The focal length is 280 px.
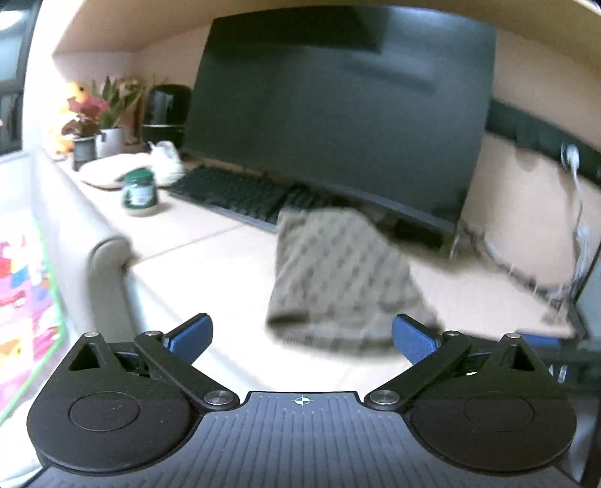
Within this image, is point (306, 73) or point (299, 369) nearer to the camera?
point (299, 369)

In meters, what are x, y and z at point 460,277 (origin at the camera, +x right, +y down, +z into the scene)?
(0.292, 0.081, 0.460)

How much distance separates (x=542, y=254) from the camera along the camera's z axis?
1.505 feet

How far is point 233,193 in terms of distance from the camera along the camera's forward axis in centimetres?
59.1

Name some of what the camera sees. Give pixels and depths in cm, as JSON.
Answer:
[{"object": "green jar", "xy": [140, 192], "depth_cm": 49.5}, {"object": "keyboard", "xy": [240, 197], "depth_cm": 57.1}]

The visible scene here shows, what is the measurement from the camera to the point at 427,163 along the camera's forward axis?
17.37 inches

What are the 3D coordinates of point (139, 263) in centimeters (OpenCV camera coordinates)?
(-25.6, 4.3, 36.3)

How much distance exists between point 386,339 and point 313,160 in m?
0.398

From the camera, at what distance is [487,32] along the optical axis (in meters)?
0.315

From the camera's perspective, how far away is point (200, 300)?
319 mm

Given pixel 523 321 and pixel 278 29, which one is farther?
pixel 278 29

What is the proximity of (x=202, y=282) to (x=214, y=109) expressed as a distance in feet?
1.797

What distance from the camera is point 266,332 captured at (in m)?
0.293

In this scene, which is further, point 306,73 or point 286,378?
point 306,73

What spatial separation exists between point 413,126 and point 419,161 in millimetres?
64

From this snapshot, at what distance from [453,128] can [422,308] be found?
307mm

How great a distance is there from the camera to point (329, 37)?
48.6 cm

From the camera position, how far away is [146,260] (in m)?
0.373
